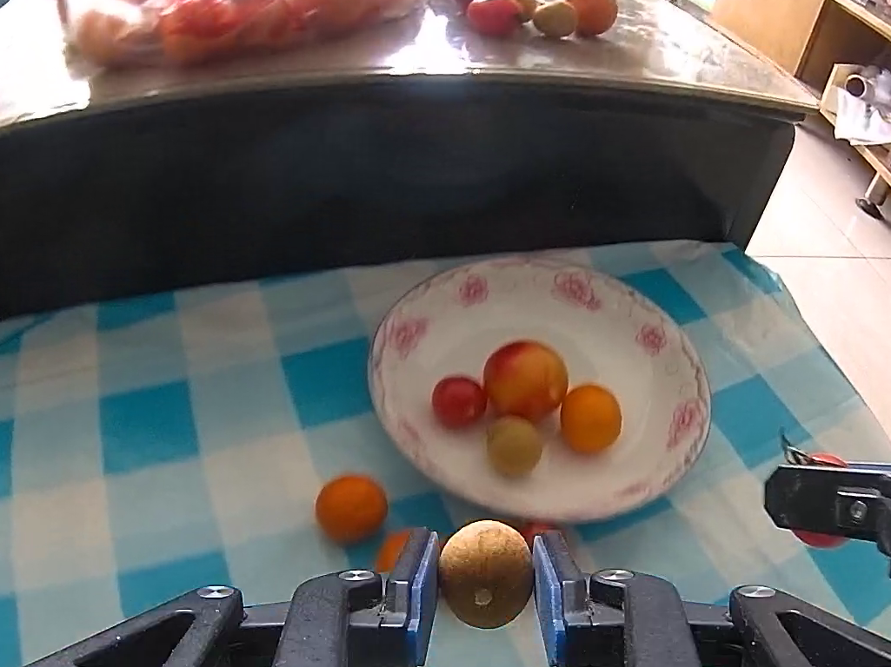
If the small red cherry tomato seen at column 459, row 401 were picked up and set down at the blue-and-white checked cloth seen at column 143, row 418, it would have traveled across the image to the left.
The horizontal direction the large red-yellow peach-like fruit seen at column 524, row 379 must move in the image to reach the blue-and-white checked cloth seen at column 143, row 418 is left.
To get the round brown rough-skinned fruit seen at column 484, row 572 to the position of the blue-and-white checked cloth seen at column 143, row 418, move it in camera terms 19 cm to the left, 3 cm up and 18 cm forward.
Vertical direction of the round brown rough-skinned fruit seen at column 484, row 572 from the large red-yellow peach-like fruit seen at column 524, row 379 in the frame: down
